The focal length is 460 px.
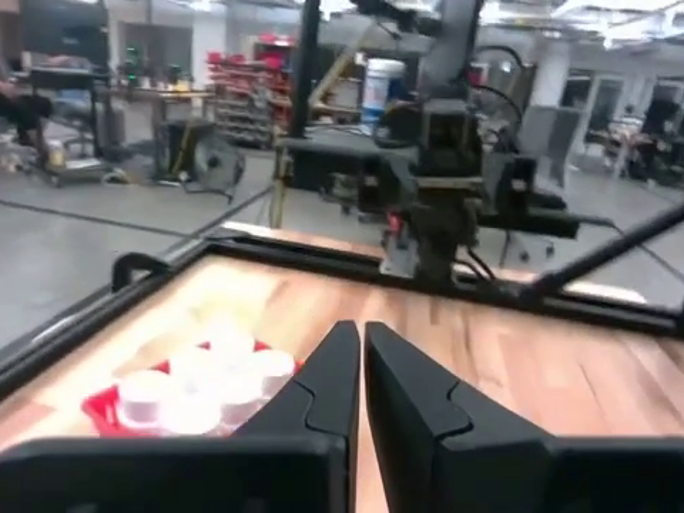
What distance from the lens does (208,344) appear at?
0.381 meters

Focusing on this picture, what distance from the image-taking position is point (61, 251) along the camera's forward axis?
8.866 ft

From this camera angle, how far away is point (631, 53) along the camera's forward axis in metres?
4.118

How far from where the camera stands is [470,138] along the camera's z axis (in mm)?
507

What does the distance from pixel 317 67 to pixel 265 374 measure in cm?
87.7

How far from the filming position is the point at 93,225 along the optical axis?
125.08 inches

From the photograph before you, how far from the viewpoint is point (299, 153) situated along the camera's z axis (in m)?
1.079

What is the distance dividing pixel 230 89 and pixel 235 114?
0.813 feet

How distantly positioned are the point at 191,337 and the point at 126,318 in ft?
0.291

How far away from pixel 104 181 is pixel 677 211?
455.3 centimetres

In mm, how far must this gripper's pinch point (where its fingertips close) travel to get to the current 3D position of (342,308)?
521

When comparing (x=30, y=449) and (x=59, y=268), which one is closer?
(x=30, y=449)

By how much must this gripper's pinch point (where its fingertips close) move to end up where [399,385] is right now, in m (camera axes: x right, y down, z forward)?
(0.004, 0.000, -0.036)

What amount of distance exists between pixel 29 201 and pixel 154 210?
96.4 cm

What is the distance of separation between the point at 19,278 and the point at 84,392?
2.422 meters

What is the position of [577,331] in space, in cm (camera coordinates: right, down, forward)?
(32.7, 10.4, 65.3)

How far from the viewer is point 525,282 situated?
70.8 cm

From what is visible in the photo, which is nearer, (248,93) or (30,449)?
(30,449)

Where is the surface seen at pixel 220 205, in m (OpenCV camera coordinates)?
(-1.066, -0.442, 3.985)

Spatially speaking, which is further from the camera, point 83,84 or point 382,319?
point 83,84

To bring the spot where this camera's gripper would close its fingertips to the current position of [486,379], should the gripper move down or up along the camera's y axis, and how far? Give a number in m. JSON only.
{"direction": "down", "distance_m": 0.115}

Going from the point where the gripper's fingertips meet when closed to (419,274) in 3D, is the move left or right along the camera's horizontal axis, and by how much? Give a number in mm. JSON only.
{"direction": "right", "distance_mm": 111}

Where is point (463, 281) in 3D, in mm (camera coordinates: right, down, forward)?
(190, 39, 735)

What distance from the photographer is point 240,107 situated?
4.560 meters

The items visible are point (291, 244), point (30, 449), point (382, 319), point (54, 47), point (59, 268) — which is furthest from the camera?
point (54, 47)

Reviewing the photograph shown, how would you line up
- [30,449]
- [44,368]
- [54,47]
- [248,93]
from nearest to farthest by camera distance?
1. [30,449]
2. [44,368]
3. [54,47]
4. [248,93]

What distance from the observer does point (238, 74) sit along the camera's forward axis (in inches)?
176.58
